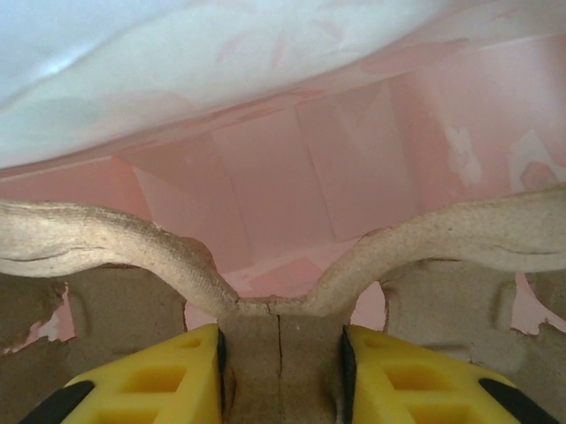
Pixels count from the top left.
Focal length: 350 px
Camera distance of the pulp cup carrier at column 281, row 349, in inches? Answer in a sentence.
The pulp cup carrier at column 281, row 349 appears at a camera distance of 3.3 inches.

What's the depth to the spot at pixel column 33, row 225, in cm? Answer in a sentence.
The spot at pixel column 33, row 225 sits 7.7 centimetres from the camera.

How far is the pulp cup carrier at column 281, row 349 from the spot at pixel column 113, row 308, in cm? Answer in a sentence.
The straight-line distance between the pulp cup carrier at column 281, row 349 and the spot at pixel column 113, row 308 is 5.2 centimetres.

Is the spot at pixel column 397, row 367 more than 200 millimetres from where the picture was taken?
Nope.

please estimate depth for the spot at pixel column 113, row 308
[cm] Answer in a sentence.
In this image, the depth of the spot at pixel column 113, row 308 is roughly 10.1 centimetres.

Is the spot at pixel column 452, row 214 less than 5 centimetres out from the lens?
Nope.

